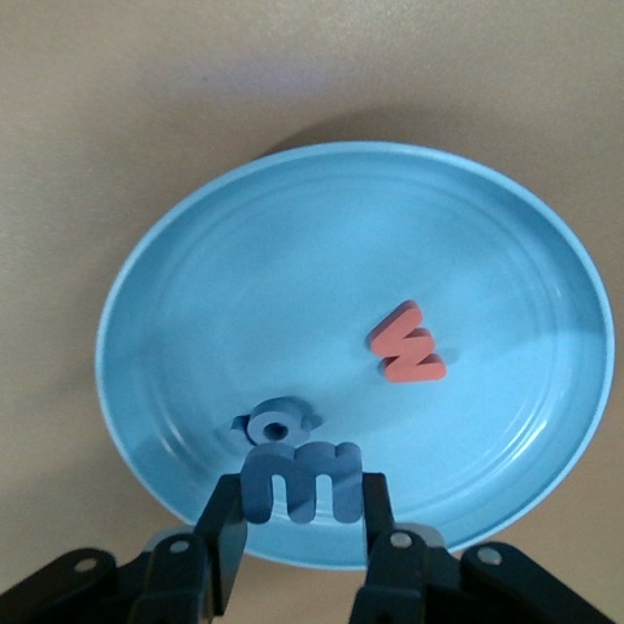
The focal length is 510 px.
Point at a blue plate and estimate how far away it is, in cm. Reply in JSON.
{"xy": [250, 298], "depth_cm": 19.7}
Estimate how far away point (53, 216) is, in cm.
18.5
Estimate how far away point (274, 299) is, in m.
0.198
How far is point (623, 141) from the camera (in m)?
0.175
